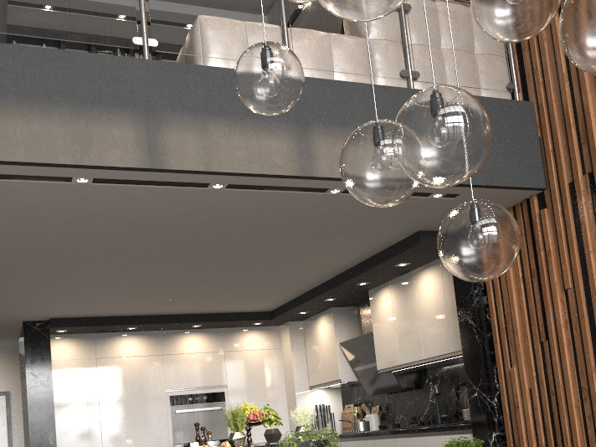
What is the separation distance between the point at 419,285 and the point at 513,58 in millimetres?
2090

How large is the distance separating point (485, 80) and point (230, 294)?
3.37 meters

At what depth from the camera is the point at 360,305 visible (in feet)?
25.7

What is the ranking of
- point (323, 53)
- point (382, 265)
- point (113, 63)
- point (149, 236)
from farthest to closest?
point (382, 265) > point (149, 236) > point (323, 53) > point (113, 63)

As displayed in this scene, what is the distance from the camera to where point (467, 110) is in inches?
68.0

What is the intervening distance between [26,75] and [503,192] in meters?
2.94

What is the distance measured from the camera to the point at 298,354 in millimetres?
8658

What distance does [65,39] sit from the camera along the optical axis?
4.01m

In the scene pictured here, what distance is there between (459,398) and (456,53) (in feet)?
10.1

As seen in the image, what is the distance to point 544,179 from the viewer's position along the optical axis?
4917 millimetres

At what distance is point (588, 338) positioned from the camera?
4.46 metres

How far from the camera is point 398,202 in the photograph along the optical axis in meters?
2.07

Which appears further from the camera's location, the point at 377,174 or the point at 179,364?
the point at 179,364

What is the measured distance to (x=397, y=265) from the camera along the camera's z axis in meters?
6.28

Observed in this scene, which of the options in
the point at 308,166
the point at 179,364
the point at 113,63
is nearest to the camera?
the point at 113,63

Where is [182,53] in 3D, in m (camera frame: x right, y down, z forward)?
(-0.64, -0.91, 4.25)

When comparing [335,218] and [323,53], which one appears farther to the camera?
[335,218]

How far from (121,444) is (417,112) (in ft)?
23.1

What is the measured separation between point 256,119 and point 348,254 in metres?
2.22

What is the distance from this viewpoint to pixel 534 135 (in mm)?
4989

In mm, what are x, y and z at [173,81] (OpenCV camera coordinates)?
(-659, -740, 4089)

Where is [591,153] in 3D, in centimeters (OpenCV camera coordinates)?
(178, -42, 453)

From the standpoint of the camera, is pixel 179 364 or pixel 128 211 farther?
pixel 179 364
